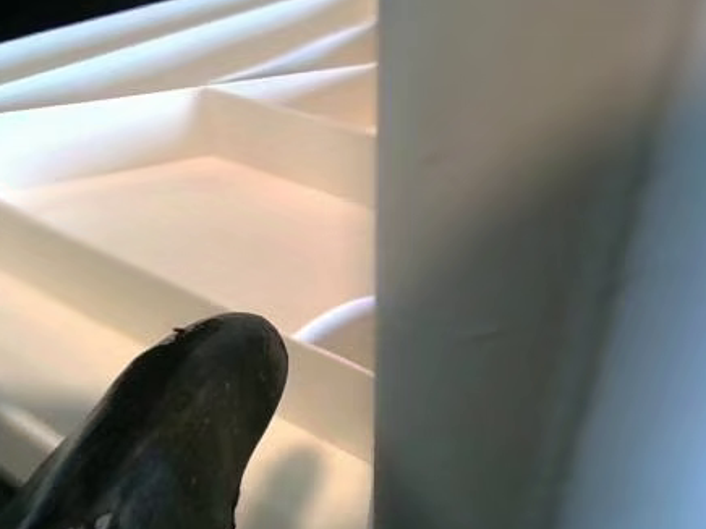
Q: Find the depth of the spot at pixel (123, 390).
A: 2.9in
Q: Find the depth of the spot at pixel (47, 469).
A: 2.6in
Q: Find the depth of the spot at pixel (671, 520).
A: 2.3in
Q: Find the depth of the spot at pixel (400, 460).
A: 2.8in
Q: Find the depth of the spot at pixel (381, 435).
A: 3.0in
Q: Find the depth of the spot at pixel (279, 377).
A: 3.9in
